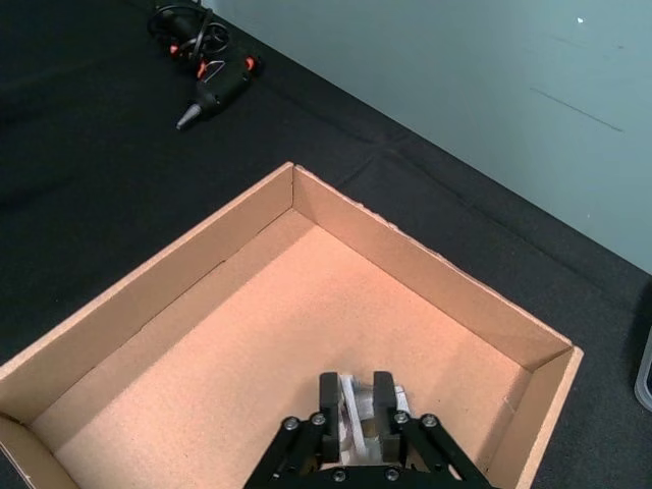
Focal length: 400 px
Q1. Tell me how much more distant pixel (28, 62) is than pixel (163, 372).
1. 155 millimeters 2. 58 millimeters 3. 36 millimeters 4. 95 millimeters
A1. 1.

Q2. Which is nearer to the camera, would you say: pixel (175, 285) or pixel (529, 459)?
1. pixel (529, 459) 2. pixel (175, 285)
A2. 1.

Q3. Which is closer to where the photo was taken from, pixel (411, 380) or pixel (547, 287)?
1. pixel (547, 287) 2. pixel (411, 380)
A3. 2.

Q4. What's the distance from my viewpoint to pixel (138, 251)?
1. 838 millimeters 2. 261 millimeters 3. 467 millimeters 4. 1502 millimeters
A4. 2.

